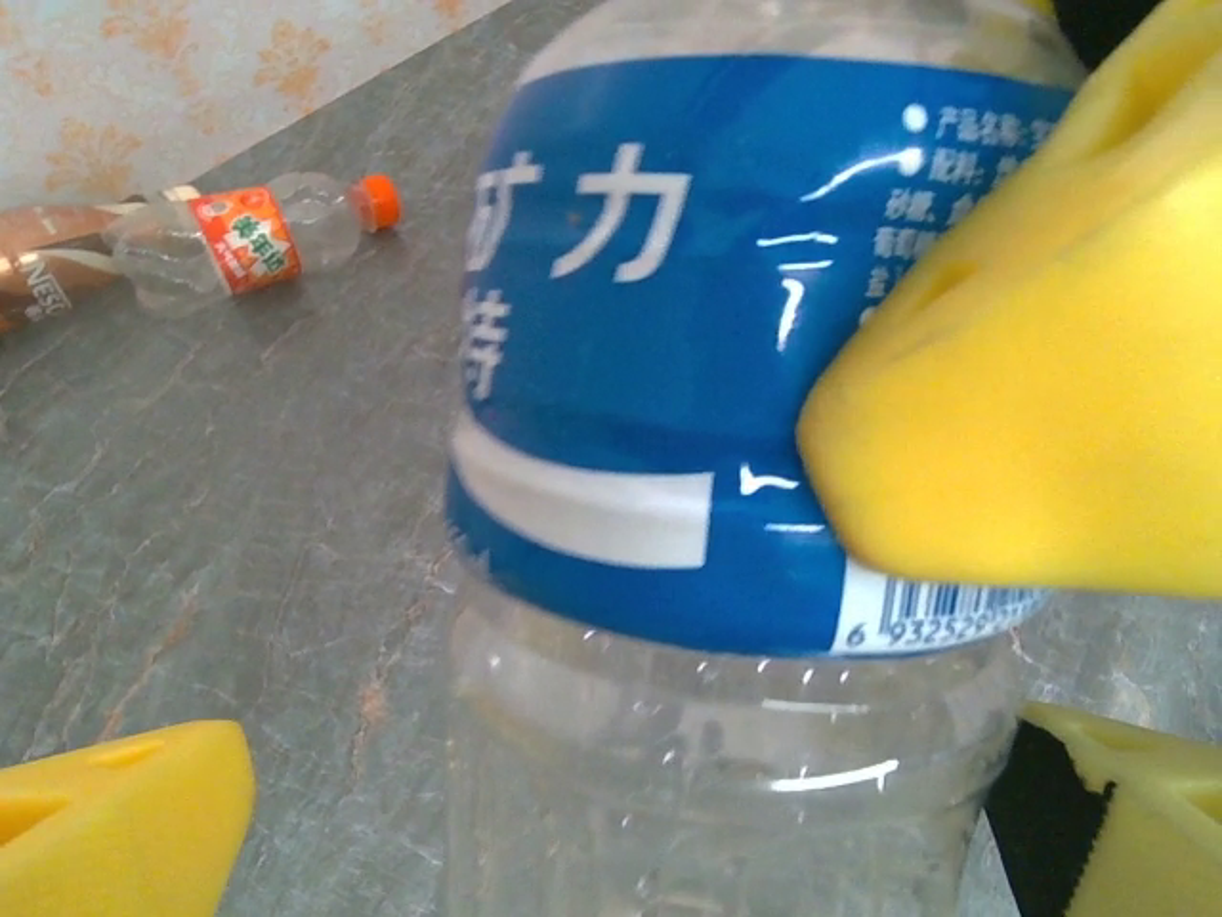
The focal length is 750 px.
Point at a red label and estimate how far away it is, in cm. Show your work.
Position in the image: (243, 228)
Edge pixels: (210, 253), (284, 221)
Span in the image = sqrt((284 - 210)^2 + (253 - 221)^2) = 81 px
Real span ≈ 4.2 cm
Distance from the camera = focal length * real span / span in the image = 750 * 4.2 / 81 = 38.9 cm
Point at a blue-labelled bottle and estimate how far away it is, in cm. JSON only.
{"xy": [646, 377], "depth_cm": 5.6}
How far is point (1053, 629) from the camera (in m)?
0.373
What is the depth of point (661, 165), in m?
0.054
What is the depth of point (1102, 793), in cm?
6.9
